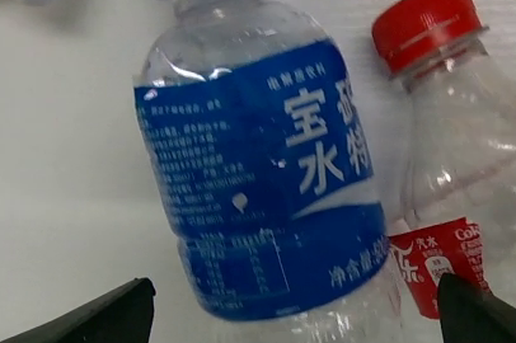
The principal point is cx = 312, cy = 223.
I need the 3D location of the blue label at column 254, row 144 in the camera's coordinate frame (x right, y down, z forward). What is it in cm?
(-1.4, -1.9, 12.3)
